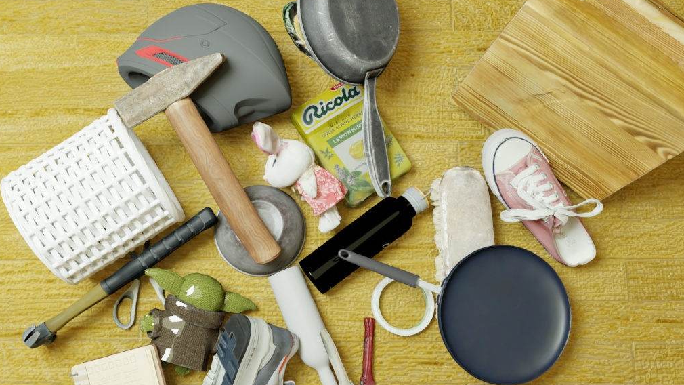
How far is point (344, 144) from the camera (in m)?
0.948
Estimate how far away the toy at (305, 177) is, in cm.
92.5
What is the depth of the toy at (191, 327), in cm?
91.8
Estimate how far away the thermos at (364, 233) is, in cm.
94.2
